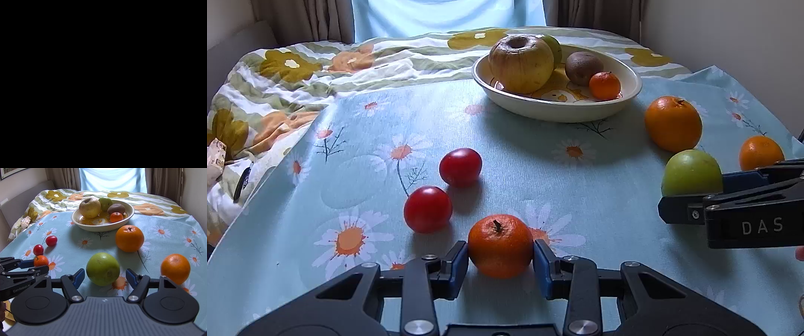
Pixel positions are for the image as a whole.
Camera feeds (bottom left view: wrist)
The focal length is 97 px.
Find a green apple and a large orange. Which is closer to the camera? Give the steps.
Green apple: at (103, 269), depth ≈ 11.7 cm
Large orange: at (129, 238), depth ≈ 17.7 cm
Compare the depths: 11.7 < 17.7
Closer: green apple
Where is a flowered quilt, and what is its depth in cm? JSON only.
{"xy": [58, 201], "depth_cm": 104.9}
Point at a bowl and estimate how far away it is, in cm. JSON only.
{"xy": [103, 228], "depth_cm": 23.4}
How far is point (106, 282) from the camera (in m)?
0.122
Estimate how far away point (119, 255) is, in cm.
20.2
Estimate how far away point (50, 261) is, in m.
0.208
